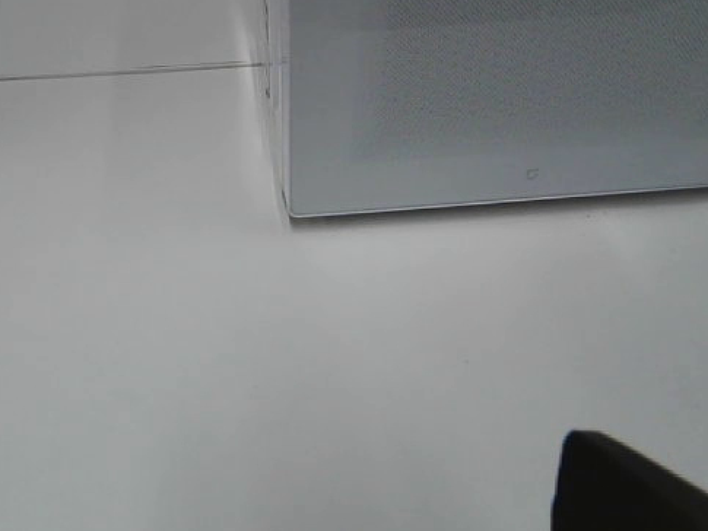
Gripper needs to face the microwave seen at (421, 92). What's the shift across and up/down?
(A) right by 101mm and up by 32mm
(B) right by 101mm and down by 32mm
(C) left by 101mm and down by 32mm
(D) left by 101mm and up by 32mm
(A)
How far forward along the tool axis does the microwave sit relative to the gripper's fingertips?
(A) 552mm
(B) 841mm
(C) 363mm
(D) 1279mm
(C)
